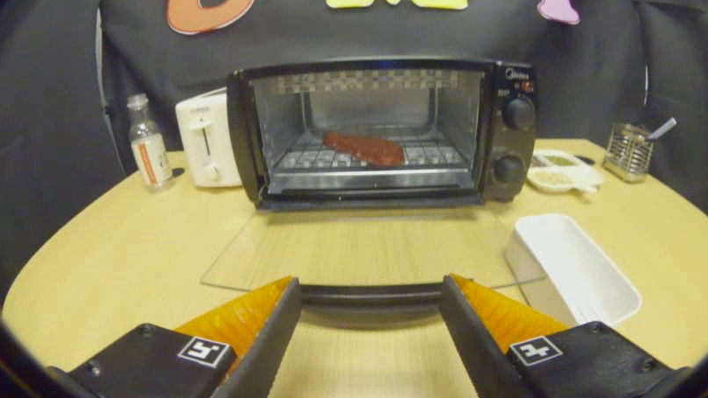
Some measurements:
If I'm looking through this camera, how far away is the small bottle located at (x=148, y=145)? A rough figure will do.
15 inches
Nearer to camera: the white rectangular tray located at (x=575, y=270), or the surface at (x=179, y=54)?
The white rectangular tray located at (x=575, y=270)
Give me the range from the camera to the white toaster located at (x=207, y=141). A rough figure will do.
15 inches
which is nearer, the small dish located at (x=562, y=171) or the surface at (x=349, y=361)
The surface at (x=349, y=361)
